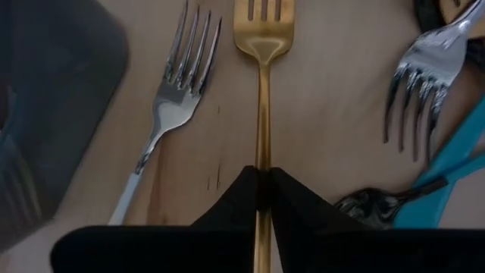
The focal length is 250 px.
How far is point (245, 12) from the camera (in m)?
0.109
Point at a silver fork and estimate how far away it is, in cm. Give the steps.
Location: (432, 61)
Endpoints: (400, 62), (453, 81)
Size in pixels = √((453 - 400)² + (81 - 62)²) = 56 px
Actual size ≈ 2.6 cm
Depth = focal length · actual size / size in pixels = 250 · 2.6 / 56 = 11.6 cm
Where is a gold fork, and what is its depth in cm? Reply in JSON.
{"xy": [263, 23], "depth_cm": 10.9}
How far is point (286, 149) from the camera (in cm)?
11.7
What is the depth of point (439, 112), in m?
0.114
